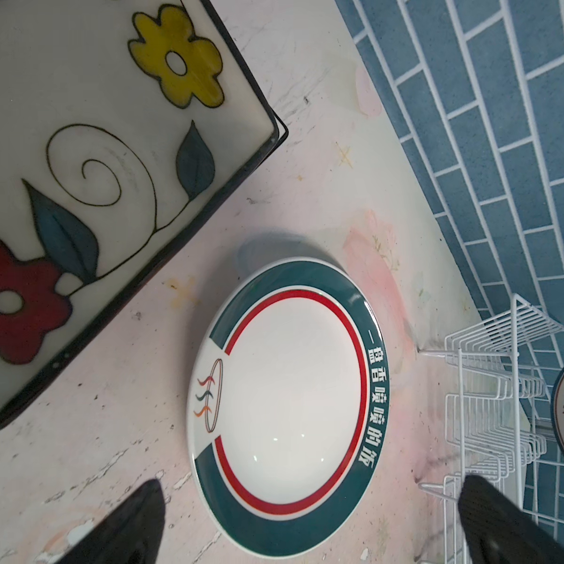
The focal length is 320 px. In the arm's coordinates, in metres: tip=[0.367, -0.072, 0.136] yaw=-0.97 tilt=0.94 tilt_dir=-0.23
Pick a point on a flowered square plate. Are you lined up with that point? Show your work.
Flowered square plate: at (74, 126)
Going straight down, the gripper lands at: (149, 422)
Gap right in the picture ≈ -0.048 m
Gap up in the picture ≈ 0.130 m
Picture right, in the arm's axes = (cos(yaw), sin(yaw)) = (cos(-0.97), sin(-0.97)) = (0.565, -0.825)
Picture up, in the arm's axes = (-sin(yaw), cos(yaw)) = (0.825, 0.565)
Move = gap right * picture right + gap up * picture up = -0.048 * (0.565, -0.825) + 0.130 * (0.825, 0.565) = (0.080, 0.113) m
Goal = tip + move = (0.367, -0.072) + (0.080, 0.113) = (0.447, 0.041) m
Distance to move = sqrt(0.080^2 + 0.113^2) = 0.138 m
Lined up (within 0.02 m)? 0.138 >= 0.02, so no
